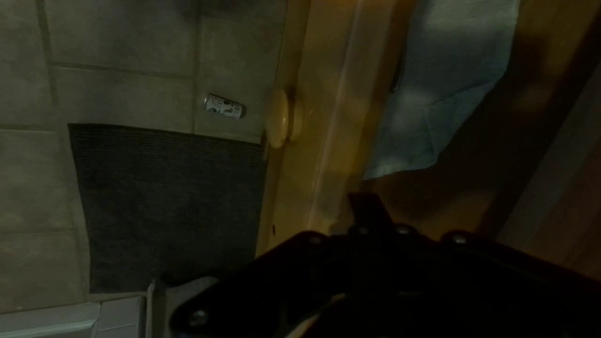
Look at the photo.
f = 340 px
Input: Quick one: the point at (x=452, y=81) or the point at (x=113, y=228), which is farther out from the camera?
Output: Between the point at (x=113, y=228) and the point at (x=452, y=81), the greater distance from the camera belongs to the point at (x=113, y=228).
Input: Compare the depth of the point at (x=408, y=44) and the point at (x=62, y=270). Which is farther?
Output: When the point at (x=408, y=44) and the point at (x=62, y=270) are compared by camera distance, the farther is the point at (x=62, y=270).
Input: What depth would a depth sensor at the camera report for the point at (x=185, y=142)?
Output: Seen from the camera, the point at (x=185, y=142) lies at a depth of 971 mm.
